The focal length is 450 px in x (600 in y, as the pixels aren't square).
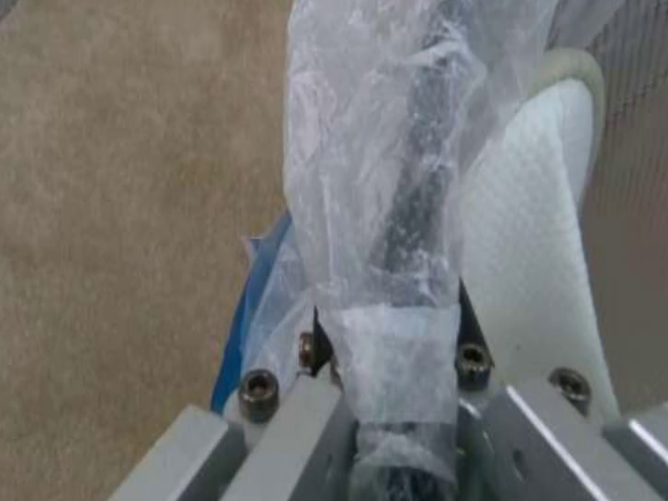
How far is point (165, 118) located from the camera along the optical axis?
527 millimetres

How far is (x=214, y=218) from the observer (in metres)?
0.483

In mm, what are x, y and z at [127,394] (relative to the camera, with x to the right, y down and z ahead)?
(-180, 95, 398)

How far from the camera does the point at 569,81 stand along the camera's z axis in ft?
0.501

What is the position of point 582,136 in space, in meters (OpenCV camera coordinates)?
(0.089, -0.031, 0.160)

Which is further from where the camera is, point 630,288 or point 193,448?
point 630,288

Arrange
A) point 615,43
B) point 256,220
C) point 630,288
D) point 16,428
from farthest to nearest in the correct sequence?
point 256,220 → point 16,428 → point 630,288 → point 615,43

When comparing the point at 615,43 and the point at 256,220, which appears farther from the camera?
the point at 256,220

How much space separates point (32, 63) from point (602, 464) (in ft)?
2.085

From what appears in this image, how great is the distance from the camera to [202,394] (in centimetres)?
40.6

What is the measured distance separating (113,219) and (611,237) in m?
0.437

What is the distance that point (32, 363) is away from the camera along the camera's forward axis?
0.397 metres

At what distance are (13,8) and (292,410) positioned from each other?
0.664m

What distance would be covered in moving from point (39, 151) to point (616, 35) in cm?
52.5

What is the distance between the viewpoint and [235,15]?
61.5cm

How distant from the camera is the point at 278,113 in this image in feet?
1.815

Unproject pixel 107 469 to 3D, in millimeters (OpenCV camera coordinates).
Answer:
(-186, 135, 372)

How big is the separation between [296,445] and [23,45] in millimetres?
623

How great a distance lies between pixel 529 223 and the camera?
15.0 cm

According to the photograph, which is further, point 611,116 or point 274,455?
point 611,116

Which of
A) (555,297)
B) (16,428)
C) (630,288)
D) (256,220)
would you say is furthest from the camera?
(256,220)

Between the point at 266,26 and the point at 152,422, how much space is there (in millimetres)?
410

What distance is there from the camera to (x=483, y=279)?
158 millimetres
